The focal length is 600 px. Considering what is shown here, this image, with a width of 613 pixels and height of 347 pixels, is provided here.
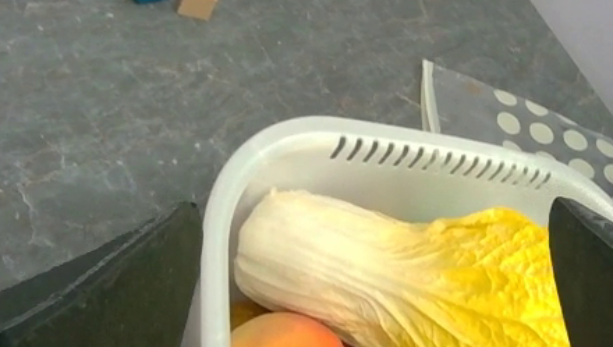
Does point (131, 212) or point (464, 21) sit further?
point (464, 21)

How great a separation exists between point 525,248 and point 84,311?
253 mm

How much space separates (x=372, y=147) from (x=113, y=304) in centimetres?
28.1

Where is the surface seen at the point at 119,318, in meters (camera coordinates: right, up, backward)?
(-0.031, -0.024, -0.107)

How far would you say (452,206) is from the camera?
1.415 ft

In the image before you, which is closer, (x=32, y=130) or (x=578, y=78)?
(x=32, y=130)

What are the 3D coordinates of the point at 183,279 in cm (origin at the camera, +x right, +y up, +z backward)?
(-2.7, -2.3, -13.9)

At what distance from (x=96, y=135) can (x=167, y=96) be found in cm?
7.1

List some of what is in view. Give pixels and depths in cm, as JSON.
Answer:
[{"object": "zipper", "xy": [429, 94], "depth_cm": 66.2}]

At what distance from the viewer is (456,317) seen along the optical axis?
0.298 m

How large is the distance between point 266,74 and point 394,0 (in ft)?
0.843

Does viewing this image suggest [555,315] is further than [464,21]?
No

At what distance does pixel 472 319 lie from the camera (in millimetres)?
294

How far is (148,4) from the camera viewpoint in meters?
0.562

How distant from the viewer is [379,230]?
335 millimetres

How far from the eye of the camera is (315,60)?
24.43 inches

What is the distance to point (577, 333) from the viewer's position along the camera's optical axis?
0.398 ft

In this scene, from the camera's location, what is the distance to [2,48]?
47.5 cm
